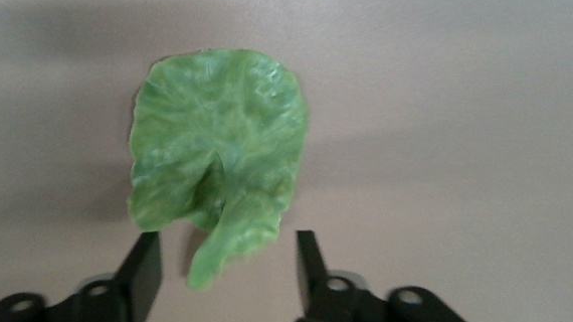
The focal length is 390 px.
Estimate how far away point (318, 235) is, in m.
0.24
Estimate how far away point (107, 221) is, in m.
0.22
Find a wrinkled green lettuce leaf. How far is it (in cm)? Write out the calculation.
Location: (218, 131)
Opposite edges: (194, 287), (230, 51)
Span in the image = √((230 - 194)² + (287 - 51)²) = 239 px
Physical span ≈ 12.9 cm
Depth = focal length · physical span / span in the image = 390 · 12.9 / 239 = 21.1 cm
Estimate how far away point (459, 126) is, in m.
0.23
